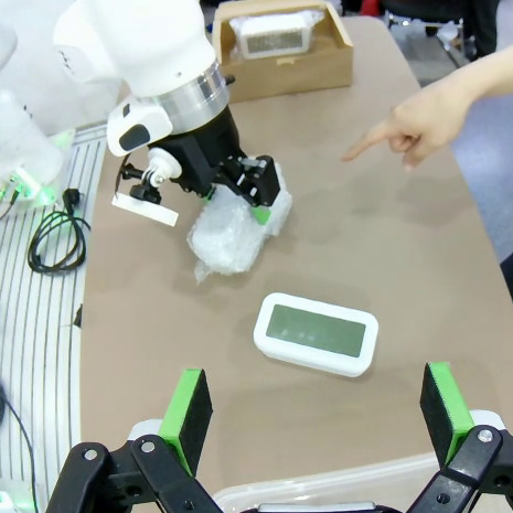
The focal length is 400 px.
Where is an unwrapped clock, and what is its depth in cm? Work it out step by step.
Location: (317, 333)
Endpoints: (257, 321), (374, 347)
Apparent size = √((374 − 257)² + (347 − 321)²) = 120 px
Actual size ≈ 13.6 cm
Depth = focal length × actual size ÷ apparent size = 400 × 13.6 ÷ 120 = 45.3 cm
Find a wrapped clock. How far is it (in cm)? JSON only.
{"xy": [227, 237], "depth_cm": 46.8}
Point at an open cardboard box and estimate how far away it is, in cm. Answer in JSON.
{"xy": [286, 61], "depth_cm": 62.5}
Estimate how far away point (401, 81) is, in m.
0.707
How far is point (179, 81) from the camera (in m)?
0.315
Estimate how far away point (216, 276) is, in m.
0.532
